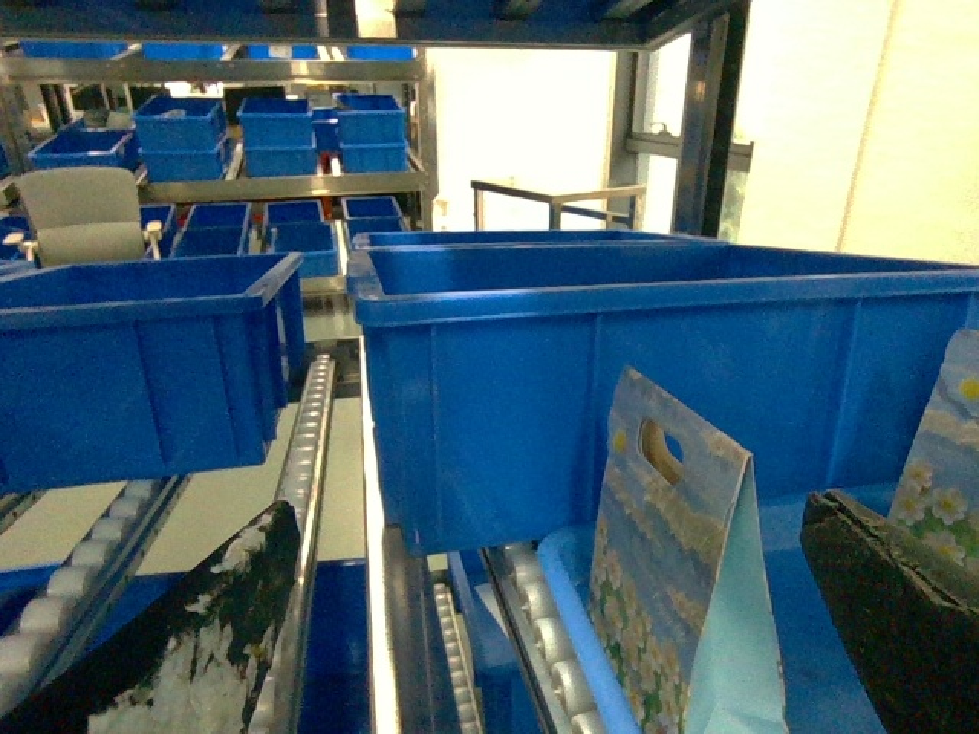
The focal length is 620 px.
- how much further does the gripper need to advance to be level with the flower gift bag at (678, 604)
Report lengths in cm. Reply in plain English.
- The axial distance from the jaws to the flower gift bag at (678, 604) is 9.3 centimetres.
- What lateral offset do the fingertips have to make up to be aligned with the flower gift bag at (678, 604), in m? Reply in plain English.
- The left/right displacement of the flower gift bag at (678, 604) relative to the tool tip is 0.064 metres right.
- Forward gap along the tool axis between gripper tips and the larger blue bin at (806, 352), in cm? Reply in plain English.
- Ignoring sideways offset, the larger blue bin at (806, 352) is ahead of the fingertips along the tool axis by 29.2 centimetres.
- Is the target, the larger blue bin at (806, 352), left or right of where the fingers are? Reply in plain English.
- From the hand's current position, the larger blue bin at (806, 352) is to the right.
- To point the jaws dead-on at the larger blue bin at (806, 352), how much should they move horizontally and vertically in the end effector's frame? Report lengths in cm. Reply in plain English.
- The in-plane displacement from the gripper axis to the larger blue bin at (806, 352) amounts to 20.2 centimetres right and 12.5 centimetres down.
